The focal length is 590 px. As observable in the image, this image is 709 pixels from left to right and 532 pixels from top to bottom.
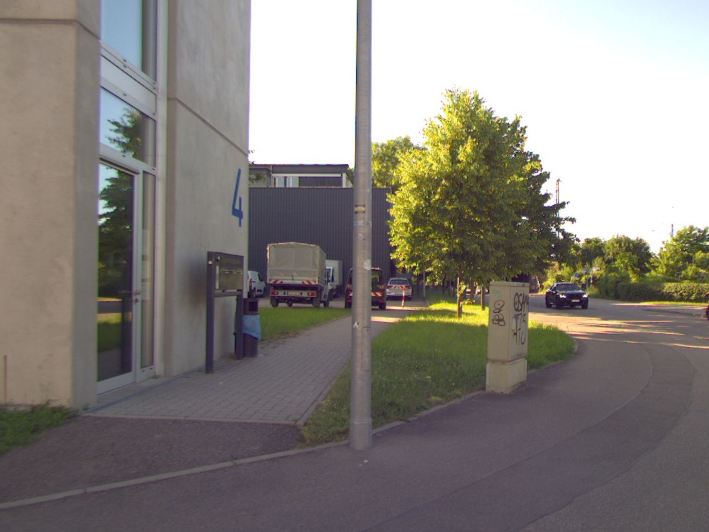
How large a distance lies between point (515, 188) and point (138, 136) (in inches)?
517

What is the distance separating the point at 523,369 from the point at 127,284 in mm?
5072

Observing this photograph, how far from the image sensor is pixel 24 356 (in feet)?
18.5

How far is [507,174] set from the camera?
63.2 feet

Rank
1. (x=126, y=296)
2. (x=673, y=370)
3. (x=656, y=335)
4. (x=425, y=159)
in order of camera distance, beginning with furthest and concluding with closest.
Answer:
(x=425, y=159), (x=656, y=335), (x=673, y=370), (x=126, y=296)

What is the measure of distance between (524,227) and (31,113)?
644 inches

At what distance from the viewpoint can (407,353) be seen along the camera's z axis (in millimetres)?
10087

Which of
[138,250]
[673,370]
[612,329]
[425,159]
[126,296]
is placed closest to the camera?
[126,296]

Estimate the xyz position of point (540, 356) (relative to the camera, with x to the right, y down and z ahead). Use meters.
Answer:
(3.27, 1.52, 10.08)

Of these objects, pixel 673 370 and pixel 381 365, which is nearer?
pixel 381 365

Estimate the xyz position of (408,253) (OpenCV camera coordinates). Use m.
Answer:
(1.76, -0.39, 18.95)

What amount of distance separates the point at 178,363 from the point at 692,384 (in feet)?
23.1

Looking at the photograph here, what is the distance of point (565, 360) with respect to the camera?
33.1ft

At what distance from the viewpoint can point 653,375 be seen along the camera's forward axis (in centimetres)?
857

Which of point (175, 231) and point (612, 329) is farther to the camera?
point (612, 329)

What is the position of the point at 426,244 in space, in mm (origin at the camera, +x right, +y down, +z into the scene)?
(2295, -658, 18498)

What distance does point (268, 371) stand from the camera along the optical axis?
320 inches

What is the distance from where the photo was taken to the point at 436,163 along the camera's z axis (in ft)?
57.2

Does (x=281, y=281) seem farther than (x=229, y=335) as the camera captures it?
Yes

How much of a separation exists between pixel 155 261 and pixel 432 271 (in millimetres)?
12153

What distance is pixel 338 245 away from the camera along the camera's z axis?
144 ft

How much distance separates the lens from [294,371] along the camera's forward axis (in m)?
8.11

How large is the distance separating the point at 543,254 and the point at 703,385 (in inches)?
592
